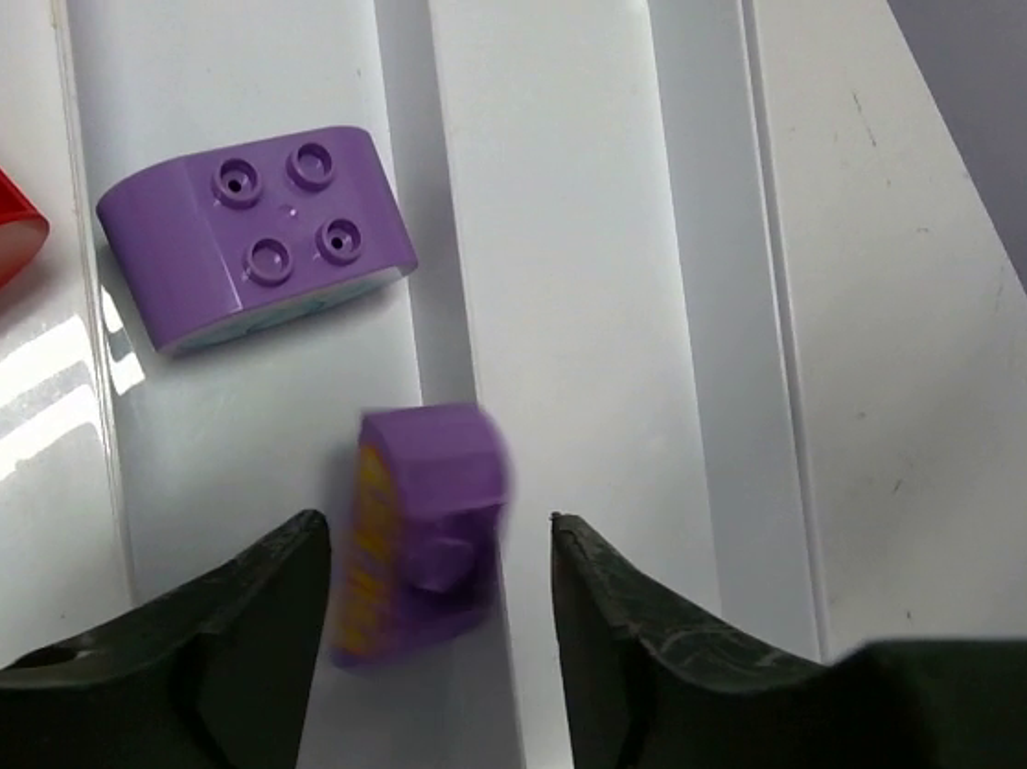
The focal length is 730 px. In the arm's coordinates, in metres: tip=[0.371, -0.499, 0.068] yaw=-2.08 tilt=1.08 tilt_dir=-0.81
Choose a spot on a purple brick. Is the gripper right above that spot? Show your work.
Purple brick: pixel (240, 240)
Where the gripper would land: (433, 529)
Offset right in the image ≈ -0.041 m
Offset up in the image ≈ 0.056 m
Image right, in the arm's axes = (cos(yaw), sin(yaw)) = (cos(-2.08), sin(-2.08)) = (-0.487, -0.873)
Image up, in the arm's axes = (-sin(yaw), cos(yaw)) = (0.873, -0.487)
Move = offset right × image right + offset up × image up = -0.041 × (-0.487, -0.873) + 0.056 × (0.873, -0.487) = (0.069, 0.009) m
Target = tip + move = (0.371, -0.499) + (0.069, 0.009) = (0.440, -0.490) m
Length of the move = √(0.069² + 0.009²) = 0.070 m
Lined up (within 0.02 m)? 0.070 ≥ 0.02, so no
